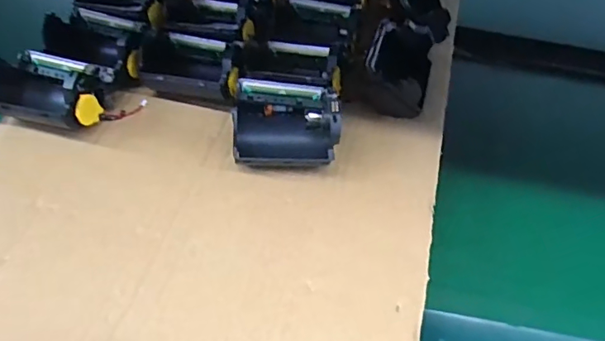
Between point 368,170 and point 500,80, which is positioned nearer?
point 368,170

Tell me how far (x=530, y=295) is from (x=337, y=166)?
165 millimetres

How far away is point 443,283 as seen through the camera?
36.1 centimetres

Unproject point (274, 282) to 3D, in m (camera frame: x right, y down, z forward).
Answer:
(-0.016, 0.063, 0.287)

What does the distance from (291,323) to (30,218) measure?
0.164 m

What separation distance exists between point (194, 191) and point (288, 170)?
0.063 meters

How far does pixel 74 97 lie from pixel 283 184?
0.142 meters

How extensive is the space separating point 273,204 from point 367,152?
83 millimetres

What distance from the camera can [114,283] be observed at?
10.90 inches

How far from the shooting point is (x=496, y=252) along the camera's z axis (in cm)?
38.4

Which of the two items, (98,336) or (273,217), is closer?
(98,336)

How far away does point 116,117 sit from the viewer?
354mm

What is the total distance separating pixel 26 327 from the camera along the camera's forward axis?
0.833 ft

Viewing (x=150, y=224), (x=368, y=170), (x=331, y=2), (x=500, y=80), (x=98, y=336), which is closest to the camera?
(x=98, y=336)

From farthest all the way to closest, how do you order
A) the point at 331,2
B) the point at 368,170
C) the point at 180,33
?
the point at 331,2
the point at 180,33
the point at 368,170

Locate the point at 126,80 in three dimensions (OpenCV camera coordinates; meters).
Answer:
(-0.123, -0.063, 0.356)

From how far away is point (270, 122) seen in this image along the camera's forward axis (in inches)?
13.85

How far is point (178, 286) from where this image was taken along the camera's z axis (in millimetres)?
281

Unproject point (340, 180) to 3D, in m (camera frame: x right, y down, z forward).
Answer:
(0.025, 0.006, 0.340)

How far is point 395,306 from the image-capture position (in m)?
0.285

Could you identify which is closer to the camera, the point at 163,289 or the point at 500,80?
the point at 163,289

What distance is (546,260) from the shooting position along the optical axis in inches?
14.97

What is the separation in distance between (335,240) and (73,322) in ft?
0.491
